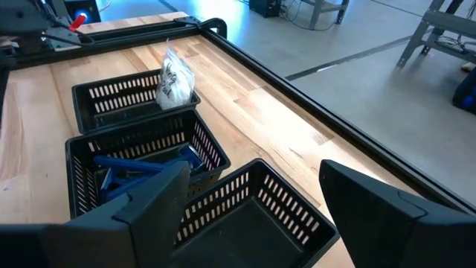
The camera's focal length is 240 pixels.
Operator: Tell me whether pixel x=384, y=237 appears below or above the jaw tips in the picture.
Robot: Pixel x=384, y=237 appears below the jaw tips in the picture.
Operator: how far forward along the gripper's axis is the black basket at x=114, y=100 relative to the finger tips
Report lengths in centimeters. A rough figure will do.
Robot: About 28 cm, forward only.
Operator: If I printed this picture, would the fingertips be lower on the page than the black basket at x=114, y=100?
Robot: Yes.
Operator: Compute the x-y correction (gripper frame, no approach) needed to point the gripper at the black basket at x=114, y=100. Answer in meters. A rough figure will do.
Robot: It's 0.20 m to the left and 0.03 m down.
